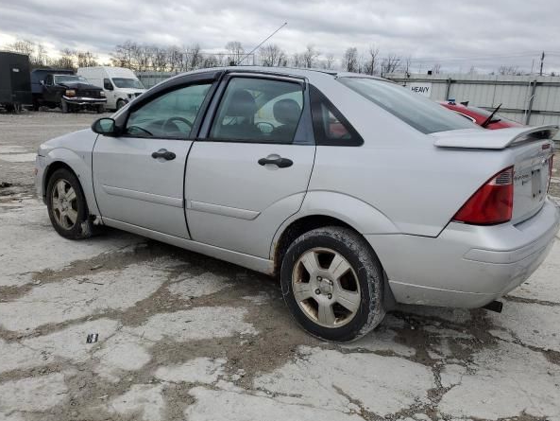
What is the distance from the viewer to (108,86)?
80.0 ft

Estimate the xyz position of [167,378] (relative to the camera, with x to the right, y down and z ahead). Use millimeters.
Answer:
(-580, 868, 2512)

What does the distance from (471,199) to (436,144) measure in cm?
34

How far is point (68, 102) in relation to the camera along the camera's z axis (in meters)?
22.8

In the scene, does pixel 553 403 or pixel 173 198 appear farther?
pixel 173 198

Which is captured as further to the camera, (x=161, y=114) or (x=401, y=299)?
(x=161, y=114)

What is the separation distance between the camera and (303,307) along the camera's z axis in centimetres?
298

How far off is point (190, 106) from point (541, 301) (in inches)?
119

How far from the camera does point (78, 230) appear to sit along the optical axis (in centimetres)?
448

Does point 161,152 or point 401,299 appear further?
point 161,152

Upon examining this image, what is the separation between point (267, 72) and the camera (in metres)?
3.30

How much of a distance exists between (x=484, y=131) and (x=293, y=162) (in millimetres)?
1182

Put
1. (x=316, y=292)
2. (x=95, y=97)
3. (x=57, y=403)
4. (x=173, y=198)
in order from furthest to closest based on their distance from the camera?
(x=95, y=97)
(x=173, y=198)
(x=316, y=292)
(x=57, y=403)

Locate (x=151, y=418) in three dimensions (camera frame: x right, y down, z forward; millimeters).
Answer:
(-583, 944, 2213)

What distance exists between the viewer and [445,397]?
7.97ft

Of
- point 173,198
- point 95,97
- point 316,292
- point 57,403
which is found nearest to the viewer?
point 57,403

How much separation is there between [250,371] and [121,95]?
23724mm

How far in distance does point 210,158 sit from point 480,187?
1.76 metres

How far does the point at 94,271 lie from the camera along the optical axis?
155 inches

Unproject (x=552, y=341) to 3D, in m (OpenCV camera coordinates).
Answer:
(1.74, 0.83, 3.05)

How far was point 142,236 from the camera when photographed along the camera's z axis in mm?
4381

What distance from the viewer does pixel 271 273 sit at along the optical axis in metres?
3.20

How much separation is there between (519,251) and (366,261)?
2.54ft
